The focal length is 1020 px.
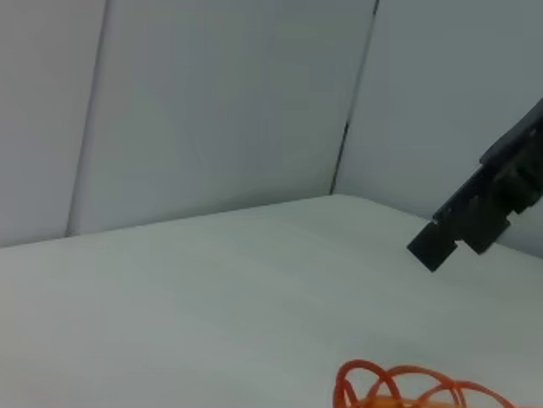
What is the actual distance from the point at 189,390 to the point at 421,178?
0.519 meters

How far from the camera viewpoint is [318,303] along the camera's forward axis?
0.660 m

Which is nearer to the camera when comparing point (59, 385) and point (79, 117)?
point (59, 385)

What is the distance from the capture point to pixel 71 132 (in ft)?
2.159

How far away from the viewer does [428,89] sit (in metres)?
0.951

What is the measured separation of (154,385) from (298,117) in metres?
0.452

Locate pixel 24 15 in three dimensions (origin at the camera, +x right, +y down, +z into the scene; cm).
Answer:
(-14.3, -10.9, 59.2)

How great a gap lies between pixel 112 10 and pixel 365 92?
0.385 m

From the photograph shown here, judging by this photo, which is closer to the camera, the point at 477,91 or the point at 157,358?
the point at 157,358

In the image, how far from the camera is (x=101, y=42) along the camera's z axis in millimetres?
653

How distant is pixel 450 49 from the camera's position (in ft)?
3.069

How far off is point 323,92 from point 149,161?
0.804ft

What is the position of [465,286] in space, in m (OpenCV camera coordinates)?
(0.147, 0.063, 0.771)

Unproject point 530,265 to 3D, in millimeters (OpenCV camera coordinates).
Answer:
(225, 53, 886)

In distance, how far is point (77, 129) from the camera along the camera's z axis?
0.662 meters

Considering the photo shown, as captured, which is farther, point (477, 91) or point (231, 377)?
point (477, 91)

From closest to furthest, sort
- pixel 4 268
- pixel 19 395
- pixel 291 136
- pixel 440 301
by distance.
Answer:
1. pixel 19 395
2. pixel 4 268
3. pixel 440 301
4. pixel 291 136

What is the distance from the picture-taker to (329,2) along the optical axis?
2.908 feet

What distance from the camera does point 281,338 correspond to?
586 mm

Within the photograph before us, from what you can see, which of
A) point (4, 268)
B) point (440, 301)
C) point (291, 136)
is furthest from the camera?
point (291, 136)

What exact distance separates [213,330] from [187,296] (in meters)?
0.050

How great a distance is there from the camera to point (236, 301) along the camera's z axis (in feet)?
2.067

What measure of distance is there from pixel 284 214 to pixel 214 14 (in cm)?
20.5
